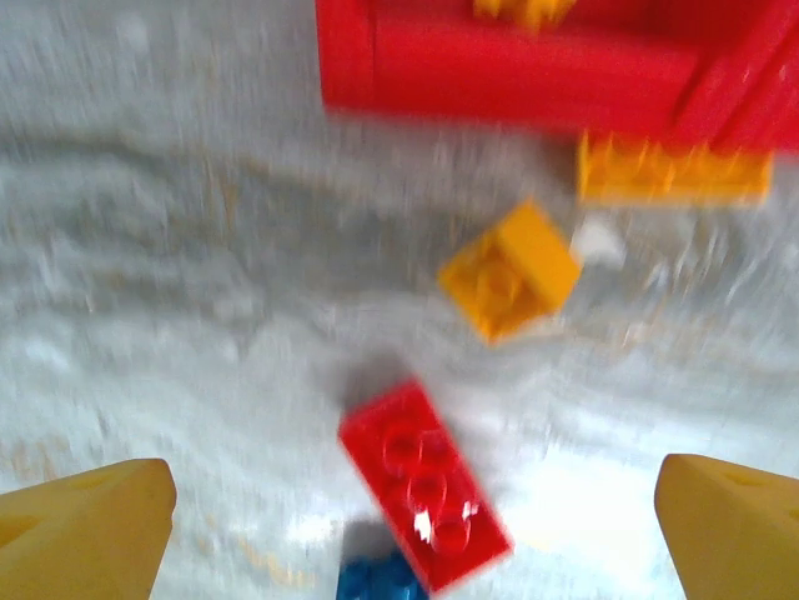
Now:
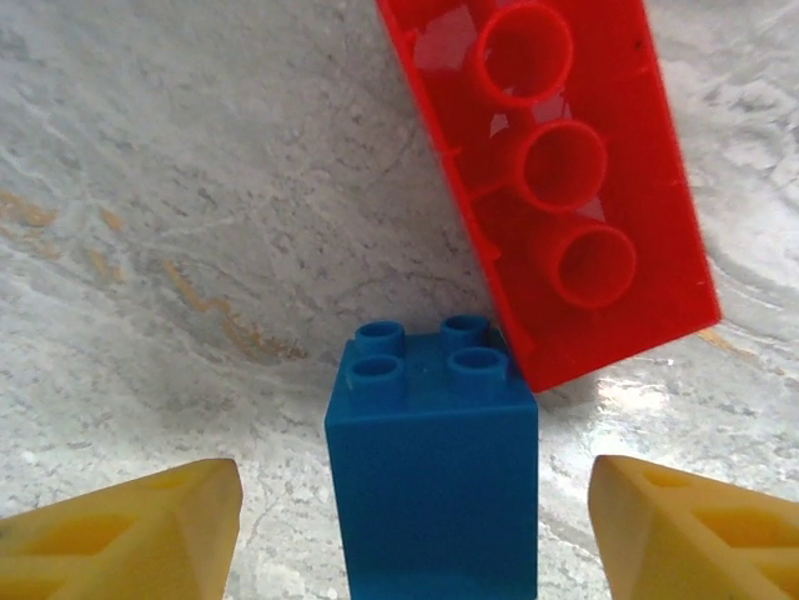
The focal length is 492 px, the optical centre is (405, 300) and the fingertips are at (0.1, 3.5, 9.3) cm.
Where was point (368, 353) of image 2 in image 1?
[351, 582]
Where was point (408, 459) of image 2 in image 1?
out of view
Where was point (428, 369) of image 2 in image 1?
[381, 588]
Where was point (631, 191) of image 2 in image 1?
[460, 499]
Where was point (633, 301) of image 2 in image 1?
[471, 549]
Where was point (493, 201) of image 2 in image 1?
[398, 509]
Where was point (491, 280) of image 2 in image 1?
[403, 543]
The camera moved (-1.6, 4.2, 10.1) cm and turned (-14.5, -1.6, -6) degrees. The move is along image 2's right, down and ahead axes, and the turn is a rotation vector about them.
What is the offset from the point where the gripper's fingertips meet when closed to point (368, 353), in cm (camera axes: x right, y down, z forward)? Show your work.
Same point in image 1: (351, 582)
Lens distortion: too large to triangulate
Estimated depth ≈ 8.7 cm
Right of the camera = (x - centre x) · depth / focal length = (368 - 405) · 8.7 / 492 = -0.7 cm
Down from the camera = (y - centre y) · depth / focal length = (353 - 300) · 8.7 / 492 = 0.9 cm
Offset = (right, down, depth) - fingertips = (-0.7, 0.9, 8.7) - (0.1, 3.5, 9.3) = (-0.8, -2.6, -0.6) cm
Between the fingers? no
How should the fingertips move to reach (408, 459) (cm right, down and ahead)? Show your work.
Same point in image 1: out of view, so can't triangulate
Estimated depth ≈ 7.3 cm
Right of the camera = (x - centre x) · depth / focal length = (408 - 405) · 7.3 / 492 = 0.0 cm
Down from the camera = (y - centre y) · depth / focal length = (459 - 300) · 7.3 / 492 = 2.4 cm
Offset = (right, down, depth) - fingertips = (0.0, 2.4, 7.3) - (0.1, 3.5, 9.3) = (-0.1, -1.1, -2.0) cm
Between the fingers? no
